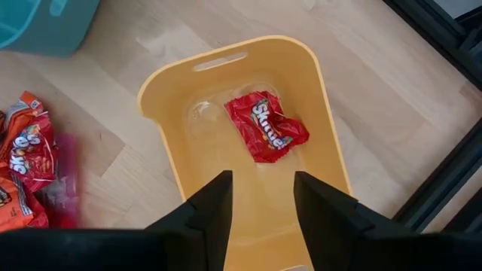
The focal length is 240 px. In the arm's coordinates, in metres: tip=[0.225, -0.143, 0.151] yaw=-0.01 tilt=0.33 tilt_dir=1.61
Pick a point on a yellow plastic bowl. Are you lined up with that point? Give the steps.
Yellow plastic bowl: at (276, 63)
Spot straight below the gripper: (255, 150)
Error right in the image ≈ 0.018 m
Error up in the image ≈ 0.082 m
Image right, in the arm's axes = (cos(yaw), sin(yaw)) = (cos(-0.01), sin(-0.01)) = (1.000, -0.010)
Image up, in the arm's axes = (-sin(yaw), cos(yaw)) = (0.010, 1.000)
Move = error right × image right + error up × image up = 0.018 × (1.000, -0.010) + 0.082 × (0.010, 1.000) = (0.019, 0.082) m
Target = tip + move = (0.225, -0.143) + (0.019, 0.082) = (0.244, -0.061) m
Distance to move = √(0.019² + 0.082²) = 0.084 m
Lined up (within 0.02 m)? 0.084 ≥ 0.02, so no
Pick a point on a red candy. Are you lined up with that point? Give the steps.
Red candy: at (273, 132)
Spot straight below the gripper: (255, 150)
Error right in the image ≈ 0.019 m
Error up in the image ≈ 0.019 m
Image right, in the arm's axes = (cos(yaw), sin(yaw)) = (cos(-0.01), sin(-0.01)) = (1.000, -0.010)
Image up, in the arm's axes = (-sin(yaw), cos(yaw)) = (0.010, 1.000)
Move = error right × image right + error up × image up = 0.019 × (1.000, -0.010) + 0.019 × (0.010, 1.000) = (0.019, 0.019) m
Target = tip + move = (0.225, -0.143) + (0.019, 0.019) = (0.244, -0.124) m
Distance to move = √(0.019² + 0.019²) = 0.027 m
Lined up (within 0.02 m)? 0.027 ≥ 0.02, so no
